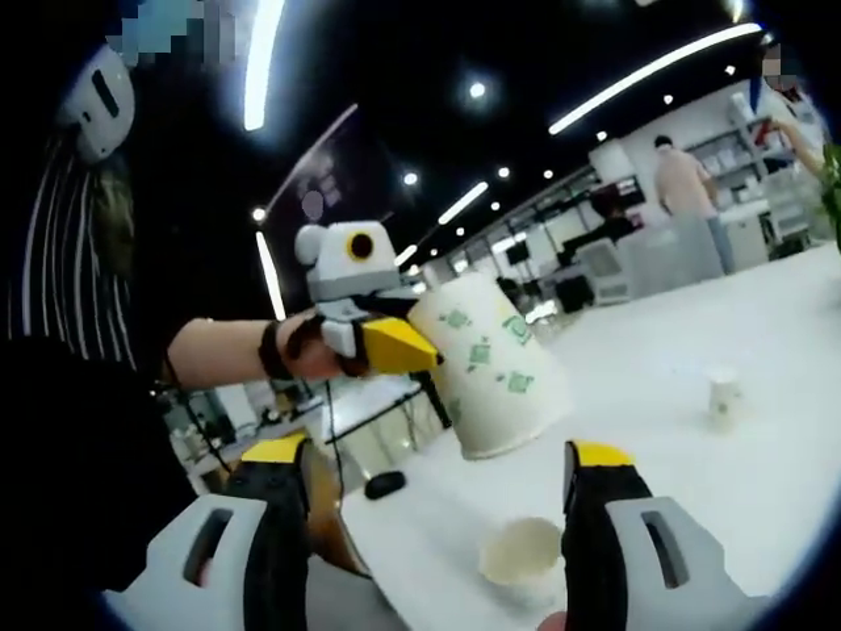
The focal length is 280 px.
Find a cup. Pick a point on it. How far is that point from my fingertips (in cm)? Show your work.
Where the fingertips would meet: pixel (458, 434), depth ≈ 12.8 cm
Cup: pixel (493, 367), depth ≈ 12.0 cm
Forward = object depth - fingertip depth = 12.0 - 12.8 = -0.8 cm
Right of the fingertips ≈ 1.4 cm
Down from the fingertips ≈ -3.5 cm
Total distance = sqrt(forward^2 + right^2 + down^2) = sqrt((-0.8)^2 + 1.4^2 + (-3.5)^2) = 3.9 cm
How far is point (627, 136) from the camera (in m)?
3.20
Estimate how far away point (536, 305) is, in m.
4.95
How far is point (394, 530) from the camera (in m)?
0.36
